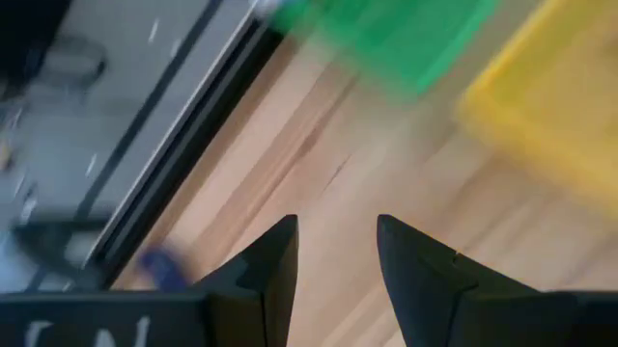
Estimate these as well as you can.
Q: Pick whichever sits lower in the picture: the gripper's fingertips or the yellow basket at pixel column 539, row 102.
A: The gripper's fingertips.
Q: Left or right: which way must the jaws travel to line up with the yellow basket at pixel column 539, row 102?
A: Right.
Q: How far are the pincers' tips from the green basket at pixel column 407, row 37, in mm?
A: 137 mm.
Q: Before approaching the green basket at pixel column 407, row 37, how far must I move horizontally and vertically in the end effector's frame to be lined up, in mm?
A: Right: 47 mm, up: 70 mm.
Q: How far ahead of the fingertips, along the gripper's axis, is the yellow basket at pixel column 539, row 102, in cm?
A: 6.6 cm.
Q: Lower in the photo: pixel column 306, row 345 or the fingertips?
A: Pixel column 306, row 345.
